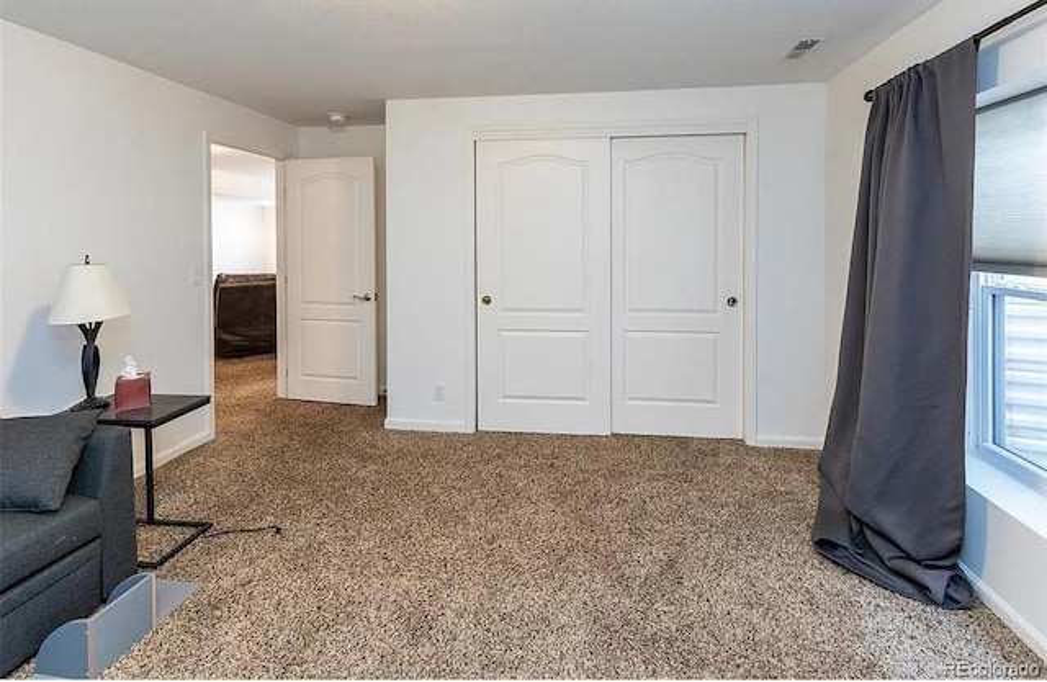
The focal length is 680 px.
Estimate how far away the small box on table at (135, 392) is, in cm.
306.8
